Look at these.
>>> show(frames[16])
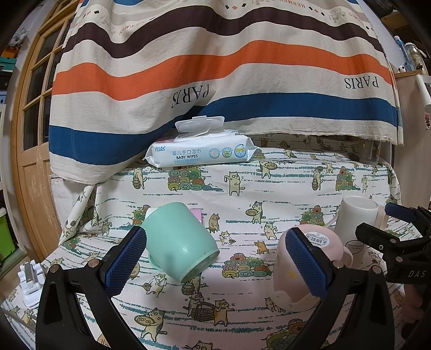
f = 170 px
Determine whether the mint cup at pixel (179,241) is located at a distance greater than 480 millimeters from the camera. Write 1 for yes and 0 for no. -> 0
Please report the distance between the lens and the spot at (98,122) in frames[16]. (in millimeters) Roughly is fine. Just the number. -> 238
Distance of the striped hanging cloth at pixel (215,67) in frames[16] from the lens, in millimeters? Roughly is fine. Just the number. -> 334
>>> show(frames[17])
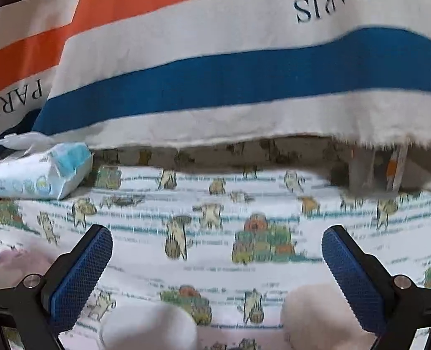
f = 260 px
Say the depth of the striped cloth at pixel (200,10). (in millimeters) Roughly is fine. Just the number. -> 266
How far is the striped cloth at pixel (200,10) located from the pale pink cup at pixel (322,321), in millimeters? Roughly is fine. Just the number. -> 374
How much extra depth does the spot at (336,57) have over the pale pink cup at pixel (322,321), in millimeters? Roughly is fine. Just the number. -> 38
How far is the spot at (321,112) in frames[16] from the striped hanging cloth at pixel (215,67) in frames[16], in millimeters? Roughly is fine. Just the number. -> 291
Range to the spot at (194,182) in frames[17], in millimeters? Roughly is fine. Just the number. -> 375
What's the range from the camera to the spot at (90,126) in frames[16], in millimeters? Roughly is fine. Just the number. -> 235
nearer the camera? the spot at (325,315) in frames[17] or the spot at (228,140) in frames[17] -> spot at (325,315) in frames[17]
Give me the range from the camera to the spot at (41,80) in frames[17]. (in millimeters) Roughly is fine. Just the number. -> 330
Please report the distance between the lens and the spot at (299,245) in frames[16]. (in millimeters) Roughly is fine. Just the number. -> 84
